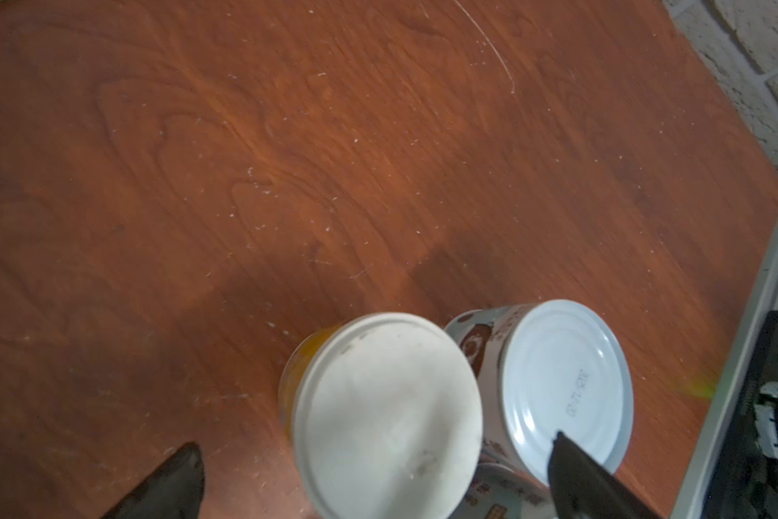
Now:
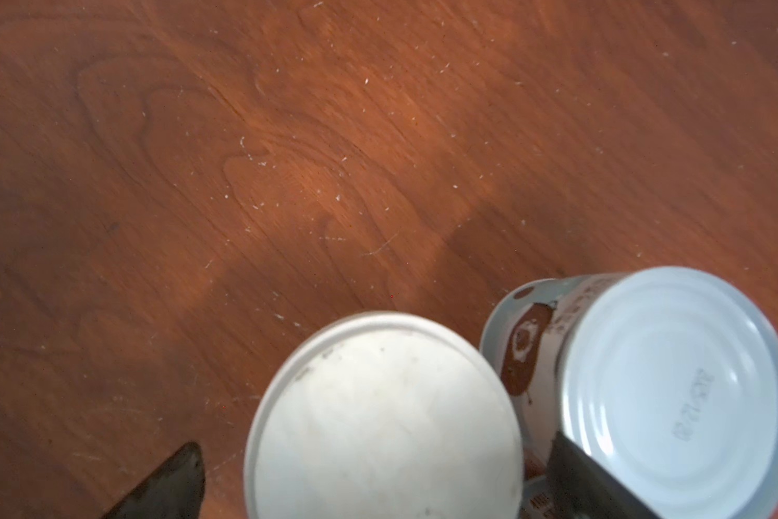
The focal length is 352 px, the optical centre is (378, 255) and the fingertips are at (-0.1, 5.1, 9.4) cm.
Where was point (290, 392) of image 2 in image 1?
[336, 362]
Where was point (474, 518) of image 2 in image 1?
[454, 456]
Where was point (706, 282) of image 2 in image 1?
[583, 311]
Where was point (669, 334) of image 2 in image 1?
[563, 344]
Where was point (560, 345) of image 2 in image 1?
[501, 347]
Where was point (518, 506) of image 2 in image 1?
[479, 452]
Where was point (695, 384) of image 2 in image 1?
[578, 378]
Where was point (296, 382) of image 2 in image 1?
[341, 355]
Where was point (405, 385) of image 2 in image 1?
[413, 362]
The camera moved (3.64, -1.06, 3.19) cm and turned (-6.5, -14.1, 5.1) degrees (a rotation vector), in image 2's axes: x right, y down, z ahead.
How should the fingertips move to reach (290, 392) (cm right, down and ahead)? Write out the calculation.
Match in image 1: (336, 362)
Lens distortion: small
Without the rotation = (336, 362) rotated by (6.5, 14.1, -5.1) degrees = (431, 319)
Parallax in x = 431 − 290 = 141 px
Pixels from centre = 431 − 378 = 53 px
Depth = (focal length × move right − pixels from centre × move ahead) ÷ parallax = (352 × 3.64 − 53 × 3.19) ÷ 141 = (1281.28 − 169.07) ÷ 141 = 1112.21 ÷ 141 = 7.9 cm
Right of the camera ≈ -2.0 cm
Down from the camera ≈ 2.8 cm
From the fingertips = (right, down, depth) − fingertips = (-2.0, 2.8, 7.9) − (-0.1, 5.1, 9.4) = (-1.9, -2.3, -1.5) cm
Between the fingers? no
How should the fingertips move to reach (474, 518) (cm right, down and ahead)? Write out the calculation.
Match in image 1: (454, 456)
Lens distortion: small
Without the rotation = (454, 456) rotated by (6.5, 14.1, -5.1) degrees = (561, 410)
Parallax in y = 410 − 518 = -108 px
Pixels from centre = 410 − 255 = 155 px
Depth = (focal length × move down − pixels from centre × move ahead) ÷ parallax = (352 × (-1.06) − 155 × 3.19) ÷ (-108) = (-373.12 − 494.45) ÷ (-108) = -867.57 ÷ (-108) = 8.0 cm
Right of the camera ≈ 2.2 cm
Down from the camera ≈ 5.6 cm
From the fingertips = (right, down, depth) − fingertips = (2.2, 5.6, 8.0) − (-0.1, 5.1, 9.4) = (2.3, 0.5, -1.4) cm
Between the fingers? maybe
